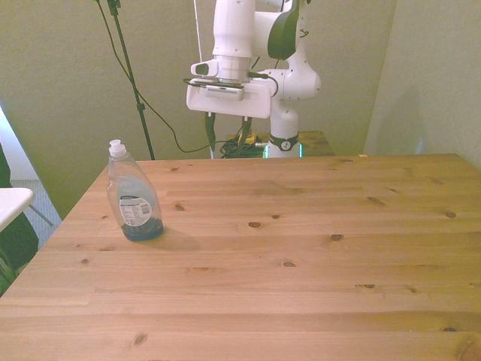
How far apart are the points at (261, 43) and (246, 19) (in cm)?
8.4
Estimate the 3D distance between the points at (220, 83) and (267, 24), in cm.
16.1
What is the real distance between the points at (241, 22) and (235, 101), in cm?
16.0
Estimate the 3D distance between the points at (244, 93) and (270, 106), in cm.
6.4
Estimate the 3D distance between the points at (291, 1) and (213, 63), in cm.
25.4
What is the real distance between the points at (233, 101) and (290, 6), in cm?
25.8
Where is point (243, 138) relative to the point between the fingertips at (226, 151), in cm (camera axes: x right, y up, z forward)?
4.3, 2.7, -3.3
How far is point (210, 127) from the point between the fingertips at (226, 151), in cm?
7.3
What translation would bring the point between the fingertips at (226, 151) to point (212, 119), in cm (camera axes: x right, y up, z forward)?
-3.2, 7.3, -3.8
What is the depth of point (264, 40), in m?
0.654
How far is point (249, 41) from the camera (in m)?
0.612
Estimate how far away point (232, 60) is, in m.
0.609
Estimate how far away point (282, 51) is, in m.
0.659
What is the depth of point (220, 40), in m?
0.604
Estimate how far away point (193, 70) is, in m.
0.643
